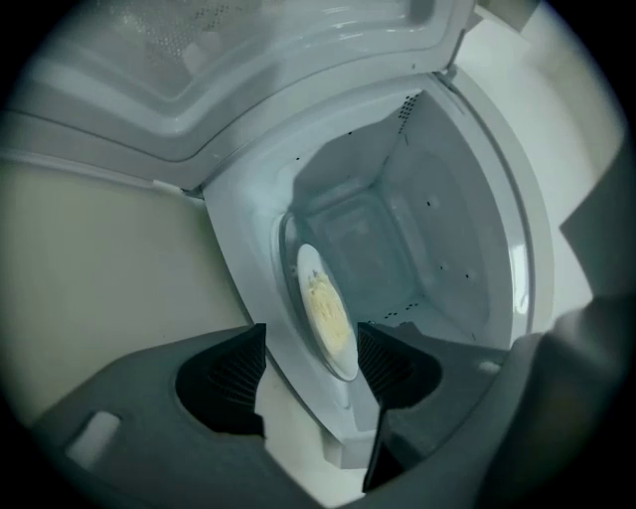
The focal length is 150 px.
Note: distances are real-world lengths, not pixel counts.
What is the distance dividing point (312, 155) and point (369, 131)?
6.6cm

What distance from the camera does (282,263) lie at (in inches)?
5.16

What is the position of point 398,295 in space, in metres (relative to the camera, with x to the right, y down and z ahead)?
(0.194, 0.101, 0.323)

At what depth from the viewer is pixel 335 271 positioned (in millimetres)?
345

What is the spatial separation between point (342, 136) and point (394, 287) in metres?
0.321

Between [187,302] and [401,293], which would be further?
[401,293]

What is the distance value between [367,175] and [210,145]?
0.260 metres

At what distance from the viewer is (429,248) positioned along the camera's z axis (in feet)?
0.730

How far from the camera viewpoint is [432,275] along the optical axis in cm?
23.9

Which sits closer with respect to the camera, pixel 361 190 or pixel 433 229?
pixel 433 229

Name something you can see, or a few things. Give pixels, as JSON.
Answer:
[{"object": "plate", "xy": [338, 333]}]

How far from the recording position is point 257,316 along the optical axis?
10.8 cm

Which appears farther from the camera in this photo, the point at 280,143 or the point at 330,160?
the point at 330,160

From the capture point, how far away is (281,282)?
120 millimetres

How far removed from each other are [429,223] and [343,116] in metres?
0.196

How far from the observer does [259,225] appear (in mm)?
125

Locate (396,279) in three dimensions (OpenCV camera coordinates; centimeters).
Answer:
(18.5, 6.2, 32.5)

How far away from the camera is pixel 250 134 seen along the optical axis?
0.080 meters
